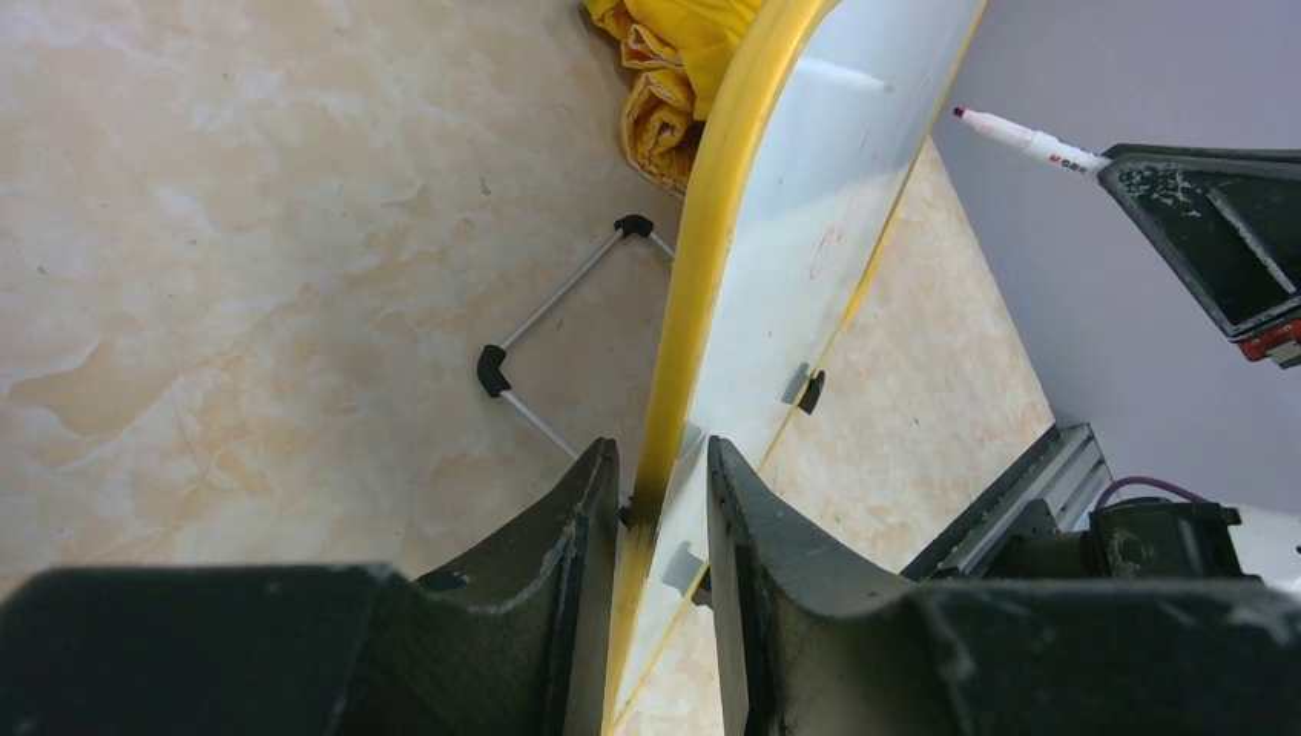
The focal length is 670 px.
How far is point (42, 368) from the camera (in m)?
0.215
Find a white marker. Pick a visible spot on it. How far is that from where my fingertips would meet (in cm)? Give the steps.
Where the fingertips would meet: pixel (661, 454), depth ≈ 14.9 cm
White marker: pixel (1036, 144), depth ≈ 26.6 cm
Ahead = object depth - fingertip depth = 26.6 - 14.9 = 11.7 cm
Right of the fingertips ≈ 15.2 cm
Down from the fingertips ≈ -11.0 cm
Total distance = √(ahead² + right² + down²) = √(11.7² + 15.2² + (-11.0)²) = 22.1 cm
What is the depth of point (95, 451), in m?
0.217
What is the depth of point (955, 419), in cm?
58.9
